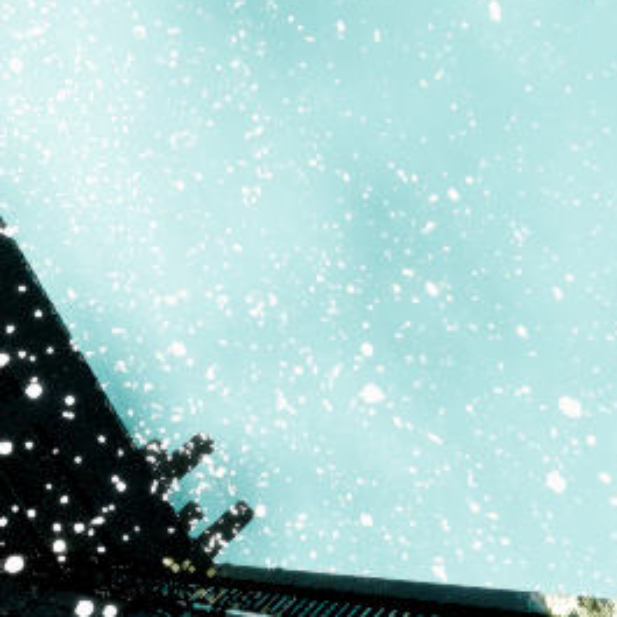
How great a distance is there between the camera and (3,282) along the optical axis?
2608 cm

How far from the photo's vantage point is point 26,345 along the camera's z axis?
2618 cm

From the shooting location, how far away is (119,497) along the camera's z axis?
27.2m

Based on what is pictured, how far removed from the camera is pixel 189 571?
9833 mm

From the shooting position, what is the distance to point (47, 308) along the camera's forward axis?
26.8 meters

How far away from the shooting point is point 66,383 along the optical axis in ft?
87.1

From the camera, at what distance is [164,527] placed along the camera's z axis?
27998 millimetres

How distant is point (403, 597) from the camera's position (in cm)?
688

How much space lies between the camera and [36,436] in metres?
25.9
